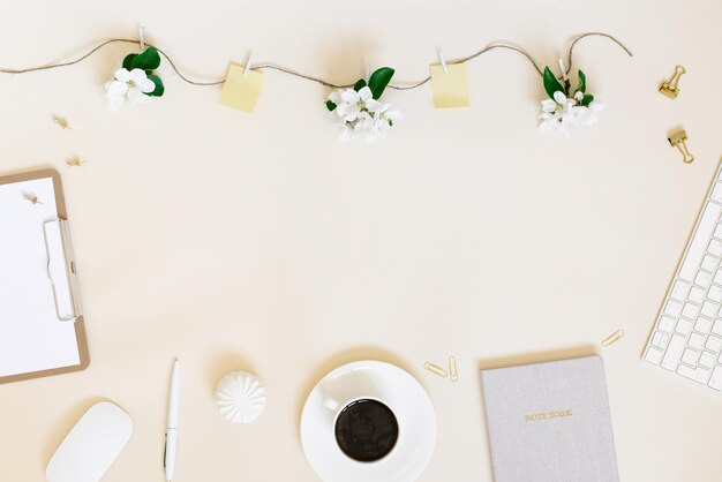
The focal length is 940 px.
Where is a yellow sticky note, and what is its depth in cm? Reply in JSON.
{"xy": [241, 89], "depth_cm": 103.6}
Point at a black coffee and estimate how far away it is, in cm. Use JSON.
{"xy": [367, 430], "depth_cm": 99.9}
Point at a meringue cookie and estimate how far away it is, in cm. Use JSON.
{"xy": [240, 397], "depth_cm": 101.6}
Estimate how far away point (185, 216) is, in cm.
103.7
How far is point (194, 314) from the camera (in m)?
1.038
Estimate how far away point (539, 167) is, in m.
1.052
